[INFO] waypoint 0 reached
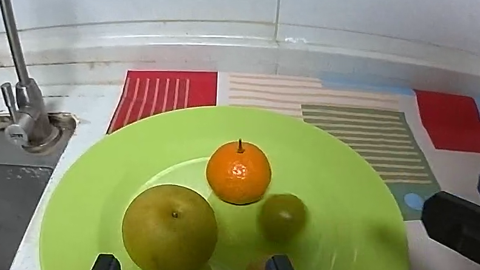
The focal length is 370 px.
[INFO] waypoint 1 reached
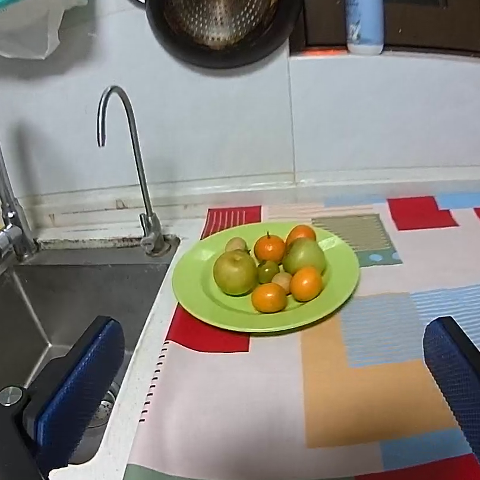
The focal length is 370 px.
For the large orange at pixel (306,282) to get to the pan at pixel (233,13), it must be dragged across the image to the left.
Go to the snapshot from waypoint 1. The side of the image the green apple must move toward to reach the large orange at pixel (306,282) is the right.
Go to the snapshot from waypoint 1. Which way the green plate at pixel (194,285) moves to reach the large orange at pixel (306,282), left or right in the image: right.
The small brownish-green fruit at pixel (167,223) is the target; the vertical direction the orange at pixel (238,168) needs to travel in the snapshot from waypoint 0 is down.
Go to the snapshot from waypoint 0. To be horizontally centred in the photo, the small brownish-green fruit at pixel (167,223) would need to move right.
